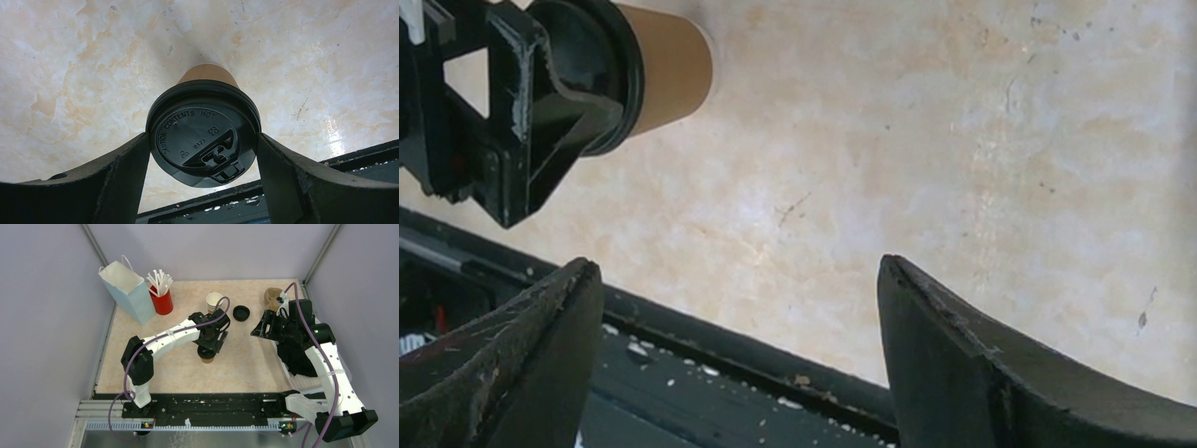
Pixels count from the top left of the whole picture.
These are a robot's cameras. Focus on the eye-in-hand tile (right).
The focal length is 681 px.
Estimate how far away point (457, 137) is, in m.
0.27
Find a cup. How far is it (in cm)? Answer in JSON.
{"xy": [666, 71], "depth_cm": 36.6}
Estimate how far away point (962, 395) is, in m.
0.09
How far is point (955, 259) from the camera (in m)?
0.37
